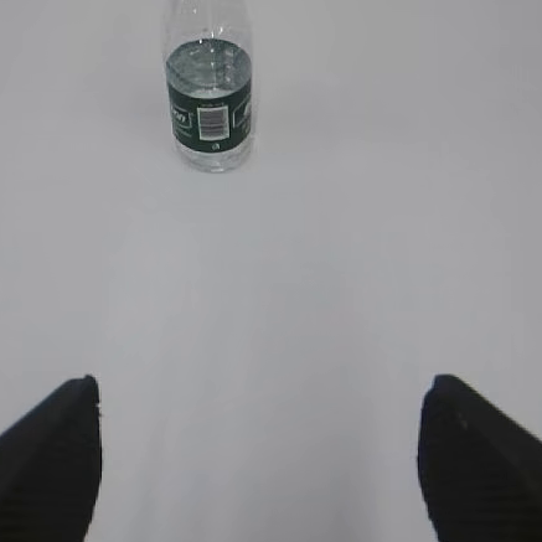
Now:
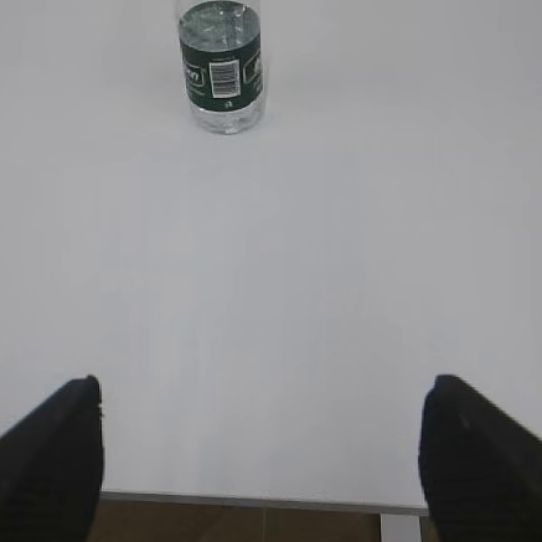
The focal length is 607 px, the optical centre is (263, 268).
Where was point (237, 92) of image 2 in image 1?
[225, 135]
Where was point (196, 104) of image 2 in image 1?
[183, 144]
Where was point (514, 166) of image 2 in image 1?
[503, 221]
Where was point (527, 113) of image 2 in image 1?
[519, 163]
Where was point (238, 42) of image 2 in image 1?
[228, 90]
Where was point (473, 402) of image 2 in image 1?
on the gripper
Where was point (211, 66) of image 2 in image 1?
[199, 111]
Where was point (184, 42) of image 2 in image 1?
[171, 85]
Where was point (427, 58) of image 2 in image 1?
[421, 97]
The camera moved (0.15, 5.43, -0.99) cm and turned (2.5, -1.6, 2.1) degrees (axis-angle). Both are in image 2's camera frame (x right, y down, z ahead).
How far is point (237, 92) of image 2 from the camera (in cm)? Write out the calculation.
In image 1: (225, 135)
Lens distortion: small
With the camera's turn undone = (225, 135) rotated by (-2.5, 1.6, -2.1) degrees = (238, 164)
Shift in y = 164 - 92 = 72 px
Pixels from centre = 164 - 268 = -104 px
Depth = (focal length × move down - pixels from centre × move ahead) / shift = (607 × 5.43 - (-104) × (-0.99)) / 72 = (3296.01 - 102.96) / 72 = 3193.05 / 72 = 44.3 cm
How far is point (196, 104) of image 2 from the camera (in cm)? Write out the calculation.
In image 1: (183, 144)
Lens distortion: small
With the camera's turn undone = (183, 144) rotated by (-2.5, 1.6, -2.1) degrees = (197, 174)
Shift in y = 174 - 104 = 70 px
Pixels from centre = 174 - 268 = -94 px
Depth = (focal length × move down - pixels from centre × move ahead) / shift = (607 × 5.43 - (-94) × (-0.99)) / 70 = (3296.01 - 93.06) / 70 = 3202.95 / 70 = 45.8 cm
